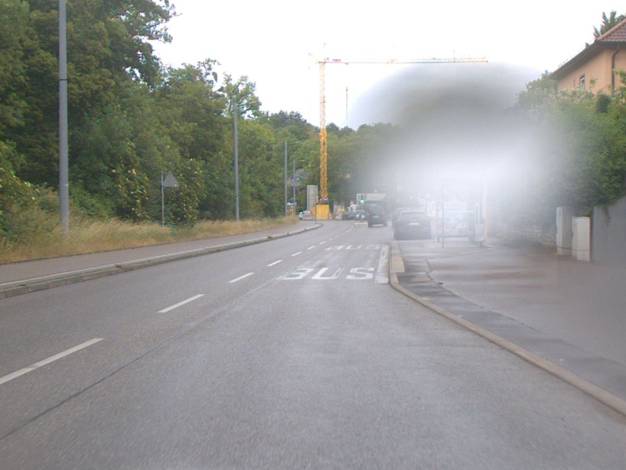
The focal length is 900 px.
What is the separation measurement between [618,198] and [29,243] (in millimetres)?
16221

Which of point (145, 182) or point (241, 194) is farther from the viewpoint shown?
point (241, 194)

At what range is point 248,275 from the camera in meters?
20.9

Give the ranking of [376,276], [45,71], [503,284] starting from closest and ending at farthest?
1. [503,284]
2. [376,276]
3. [45,71]

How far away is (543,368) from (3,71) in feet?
89.5

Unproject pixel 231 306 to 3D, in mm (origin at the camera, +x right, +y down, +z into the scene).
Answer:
(-1267, 1061, 14274)

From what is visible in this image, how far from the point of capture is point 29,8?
32.6 meters

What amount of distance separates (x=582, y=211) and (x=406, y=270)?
20.4 ft

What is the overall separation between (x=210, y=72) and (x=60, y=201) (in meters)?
48.4

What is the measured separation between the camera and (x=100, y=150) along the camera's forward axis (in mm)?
40233

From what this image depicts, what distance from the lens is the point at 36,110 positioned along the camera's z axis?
124ft

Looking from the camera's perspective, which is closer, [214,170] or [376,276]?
[376,276]

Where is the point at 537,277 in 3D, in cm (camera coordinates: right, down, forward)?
(442, 80, 1763)

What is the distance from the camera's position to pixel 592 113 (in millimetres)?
24183

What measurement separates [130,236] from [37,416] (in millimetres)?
29535

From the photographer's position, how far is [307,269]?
74.6ft

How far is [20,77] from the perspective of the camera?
3983 cm

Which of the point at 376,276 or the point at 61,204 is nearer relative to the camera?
the point at 376,276

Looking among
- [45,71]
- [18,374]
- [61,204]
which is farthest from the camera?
[45,71]

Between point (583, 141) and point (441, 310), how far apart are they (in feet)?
37.4

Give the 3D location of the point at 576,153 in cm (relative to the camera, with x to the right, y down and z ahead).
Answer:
(679, -199, 2289)

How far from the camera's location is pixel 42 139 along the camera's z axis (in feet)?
126

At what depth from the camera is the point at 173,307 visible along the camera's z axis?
14.2 meters
